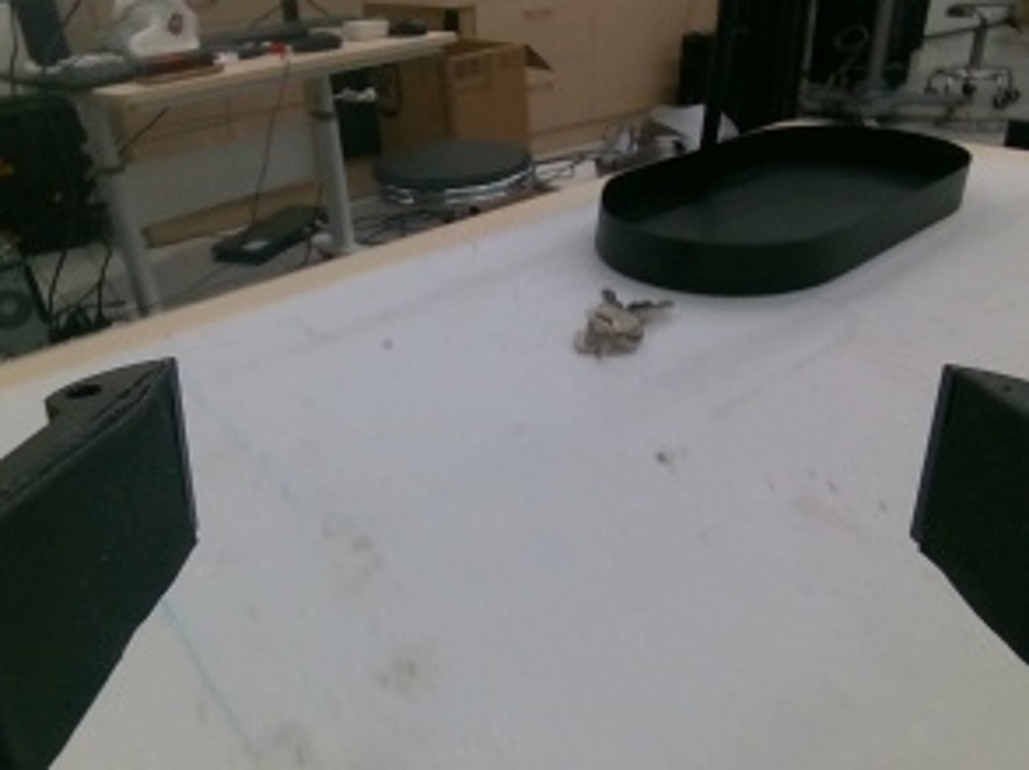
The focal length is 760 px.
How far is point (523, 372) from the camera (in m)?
0.347
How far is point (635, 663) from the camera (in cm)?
20.7
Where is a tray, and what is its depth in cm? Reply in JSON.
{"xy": [782, 201], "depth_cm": 53.2}
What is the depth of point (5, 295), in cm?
147.4
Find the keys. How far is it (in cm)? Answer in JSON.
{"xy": [614, 320], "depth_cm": 37.7}
